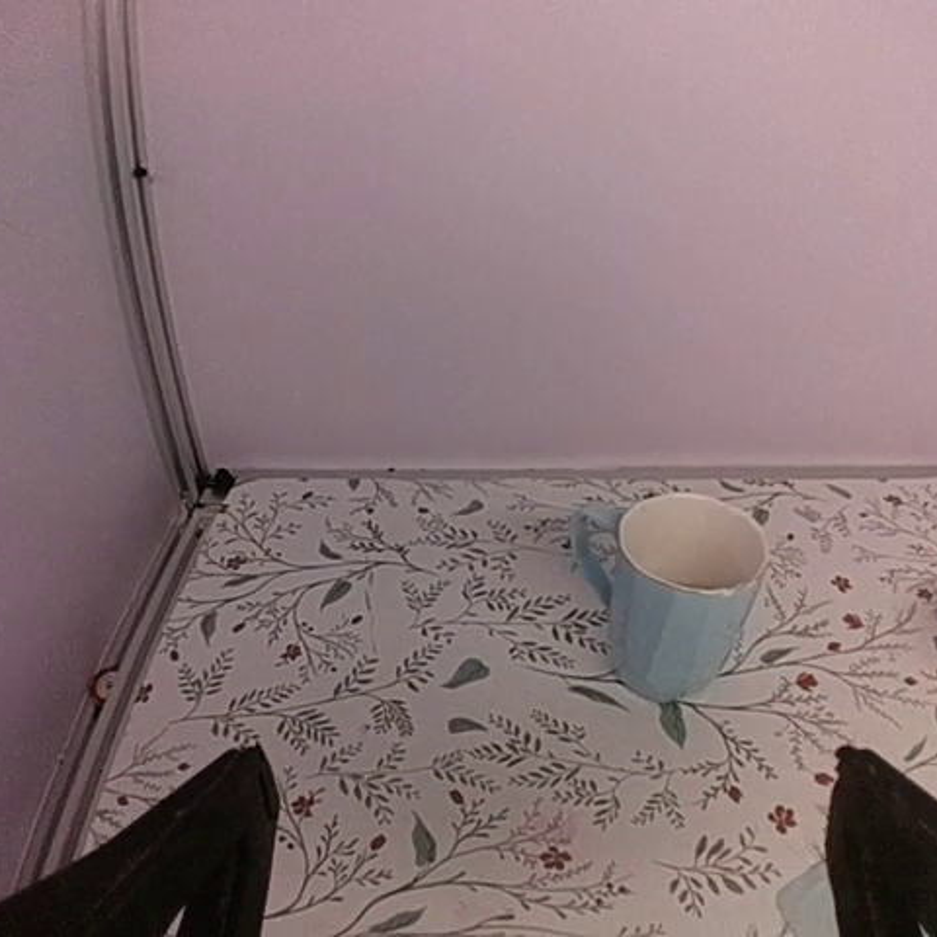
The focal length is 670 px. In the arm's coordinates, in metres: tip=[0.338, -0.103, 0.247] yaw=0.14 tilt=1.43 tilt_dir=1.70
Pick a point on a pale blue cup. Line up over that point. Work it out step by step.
Pale blue cup: at (680, 590)
Going straight down, the gripper lands: below the image
Offset right in the image ≈ 0.074 m
Offset up in the image ≈ 0.178 m
Image right, in the arm's axes = (cos(yaw), sin(yaw)) = (cos(0.14), sin(0.14)) = (0.990, 0.140)
Image up, in the arm's axes = (-sin(yaw), cos(yaw)) = (-0.140, 0.990)
Move = offset right · image right + offset up · image up = 0.074 · (0.990, 0.140) + 0.178 · (-0.140, 0.990) = (0.048, 0.187) m
Goal = tip + move = (0.338, -0.103) + (0.048, 0.187) = (0.386, 0.084) m
Length of the move = √(0.048² + 0.187²) = 0.193 m
Lined up to begin with (within 0.02 m)? 0.193 ≥ 0.02, so no
